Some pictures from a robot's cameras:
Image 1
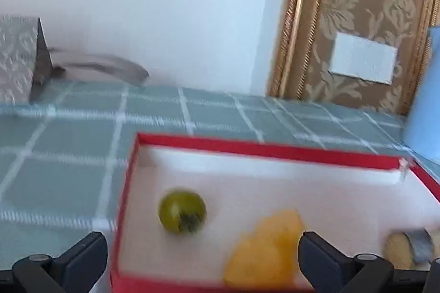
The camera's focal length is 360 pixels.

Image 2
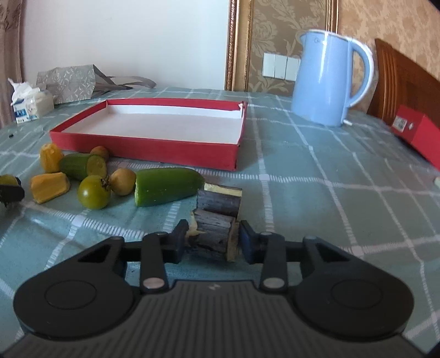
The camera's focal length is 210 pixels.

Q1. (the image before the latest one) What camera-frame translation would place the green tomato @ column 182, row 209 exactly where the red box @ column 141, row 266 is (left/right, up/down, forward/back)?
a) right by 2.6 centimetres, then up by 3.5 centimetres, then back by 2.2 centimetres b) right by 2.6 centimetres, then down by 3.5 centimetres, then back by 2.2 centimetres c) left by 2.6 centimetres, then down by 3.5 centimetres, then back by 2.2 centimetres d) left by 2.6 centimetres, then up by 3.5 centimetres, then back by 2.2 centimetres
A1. c

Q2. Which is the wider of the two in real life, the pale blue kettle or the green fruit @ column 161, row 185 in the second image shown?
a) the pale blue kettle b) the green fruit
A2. a

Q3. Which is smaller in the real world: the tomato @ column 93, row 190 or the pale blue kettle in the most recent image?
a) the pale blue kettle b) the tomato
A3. b

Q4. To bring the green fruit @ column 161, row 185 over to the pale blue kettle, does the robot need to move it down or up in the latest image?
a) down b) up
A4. b

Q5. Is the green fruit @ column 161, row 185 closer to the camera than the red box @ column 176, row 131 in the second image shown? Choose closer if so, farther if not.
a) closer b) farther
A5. a

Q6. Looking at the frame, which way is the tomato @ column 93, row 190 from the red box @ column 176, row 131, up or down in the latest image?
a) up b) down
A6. b

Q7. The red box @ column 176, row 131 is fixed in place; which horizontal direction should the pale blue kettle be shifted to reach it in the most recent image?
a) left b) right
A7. a

